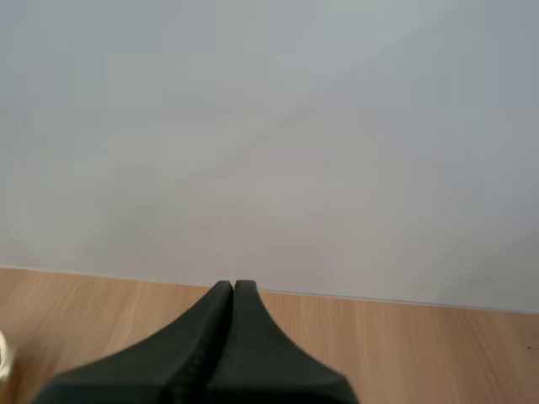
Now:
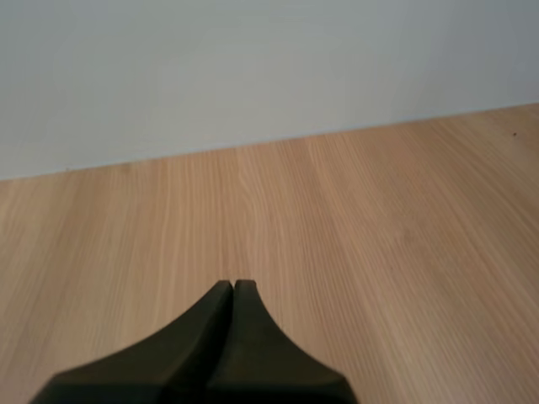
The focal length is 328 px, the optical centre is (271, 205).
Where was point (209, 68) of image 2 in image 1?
[297, 252]
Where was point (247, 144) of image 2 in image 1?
[310, 291]
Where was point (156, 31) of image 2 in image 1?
[268, 231]
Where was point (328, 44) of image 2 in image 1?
[388, 256]
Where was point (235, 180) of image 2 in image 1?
[296, 327]
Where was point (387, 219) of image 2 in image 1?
[401, 402]
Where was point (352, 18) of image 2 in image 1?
[409, 248]
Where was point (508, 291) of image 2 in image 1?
out of view
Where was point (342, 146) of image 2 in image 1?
[382, 316]
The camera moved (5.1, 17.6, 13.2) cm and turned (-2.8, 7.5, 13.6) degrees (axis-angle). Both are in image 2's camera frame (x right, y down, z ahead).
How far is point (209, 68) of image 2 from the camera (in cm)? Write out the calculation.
Same point in image 1: (297, 252)
Lens distortion: small
Without the rotation = (297, 252) rotated by (2.8, -7.5, -13.6) degrees = (263, 233)
Parallax in y = 233 - 68 = 165 px
Pixels from centre = 233 - 205 = 28 px
Depth = (focal length * move down - pixels from centre * move ahead) / parallax = (328 * 17.6 - 28 * 13.2) / 165 = (5772.8 - 369.6) / 165 = 5403.2 / 165 = 32.7 cm
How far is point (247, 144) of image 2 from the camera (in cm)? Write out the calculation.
Same point in image 1: (310, 291)
Lens distortion: small
Without the rotation = (310, 291) rotated by (2.8, -7.5, -13.6) degrees = (284, 267)
Parallax in y = 267 - 144 = 123 px
Pixels from centre = 267 - 205 = 62 px
Depth = (focal length * move down - pixels from centre * move ahead) / parallax = (328 * 17.6 - 62 * 13.2) / 123 = (5772.8 - 818.4) / 123 = 4954.4 / 123 = 40.3 cm
